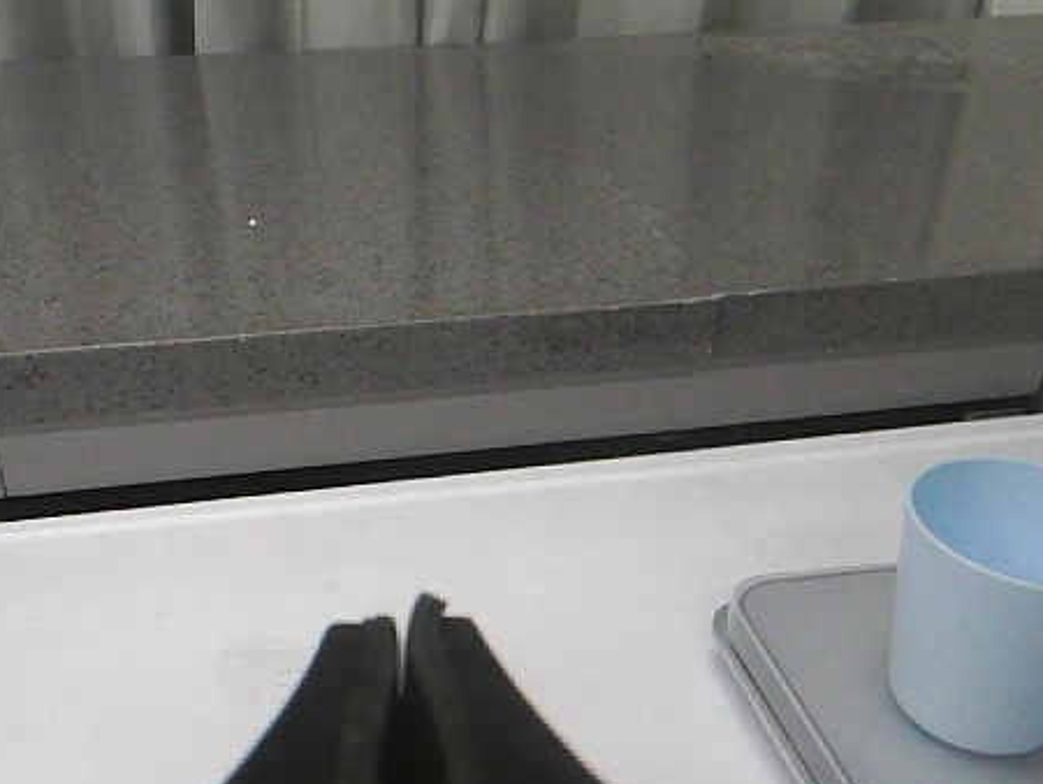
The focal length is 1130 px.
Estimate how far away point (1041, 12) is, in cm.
120.4
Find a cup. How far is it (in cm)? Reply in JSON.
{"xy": [1007, 620], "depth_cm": 36.1}
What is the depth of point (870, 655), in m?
0.447
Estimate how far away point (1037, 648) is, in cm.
36.2
